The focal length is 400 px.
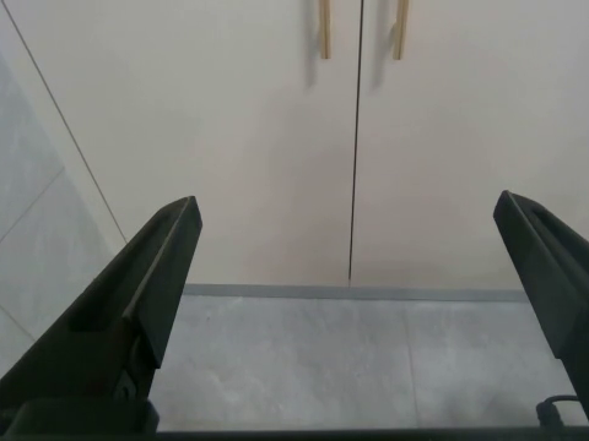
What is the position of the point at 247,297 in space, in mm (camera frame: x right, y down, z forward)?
(-100, 164, 869)

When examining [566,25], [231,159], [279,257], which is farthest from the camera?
[279,257]

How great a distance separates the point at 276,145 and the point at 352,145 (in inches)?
4.04

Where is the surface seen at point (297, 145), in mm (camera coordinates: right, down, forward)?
(5, -102, 549)

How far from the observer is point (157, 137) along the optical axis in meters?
0.562

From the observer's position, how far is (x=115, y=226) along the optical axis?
0.689m

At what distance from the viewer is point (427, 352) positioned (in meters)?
0.754

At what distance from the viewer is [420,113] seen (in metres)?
0.499

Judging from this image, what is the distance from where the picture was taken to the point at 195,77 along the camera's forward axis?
497mm

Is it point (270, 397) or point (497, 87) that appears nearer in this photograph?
point (497, 87)

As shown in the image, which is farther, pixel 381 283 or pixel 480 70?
pixel 381 283

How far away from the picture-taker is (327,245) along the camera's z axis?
68.5cm

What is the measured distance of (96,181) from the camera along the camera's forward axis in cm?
62.7

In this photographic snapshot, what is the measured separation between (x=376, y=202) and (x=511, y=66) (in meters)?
0.252

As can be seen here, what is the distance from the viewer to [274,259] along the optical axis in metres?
0.718

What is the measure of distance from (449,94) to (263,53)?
0.226 m

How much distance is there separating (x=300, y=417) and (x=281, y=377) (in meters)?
0.079

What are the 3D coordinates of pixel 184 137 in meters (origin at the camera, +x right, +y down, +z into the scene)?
(-0.147, -0.112, 0.558)

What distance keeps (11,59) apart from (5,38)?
2.4cm

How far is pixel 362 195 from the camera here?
0.602 meters

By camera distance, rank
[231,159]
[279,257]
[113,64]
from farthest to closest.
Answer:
[279,257]
[231,159]
[113,64]

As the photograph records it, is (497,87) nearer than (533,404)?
Yes

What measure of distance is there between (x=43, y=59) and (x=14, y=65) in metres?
0.043
